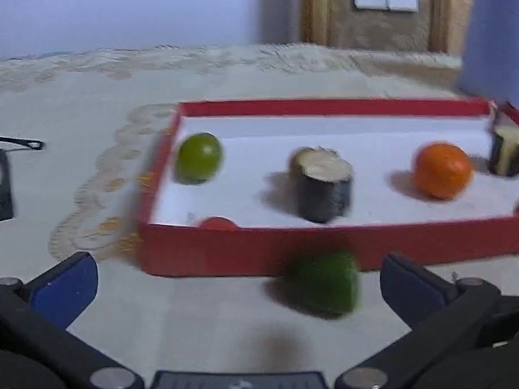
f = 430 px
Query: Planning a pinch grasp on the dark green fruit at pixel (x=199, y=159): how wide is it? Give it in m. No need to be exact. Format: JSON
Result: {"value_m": 0.03}
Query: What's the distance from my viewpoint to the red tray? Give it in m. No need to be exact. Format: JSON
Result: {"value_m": 0.21}
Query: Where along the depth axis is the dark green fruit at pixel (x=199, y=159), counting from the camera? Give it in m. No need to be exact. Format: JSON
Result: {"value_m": 0.30}
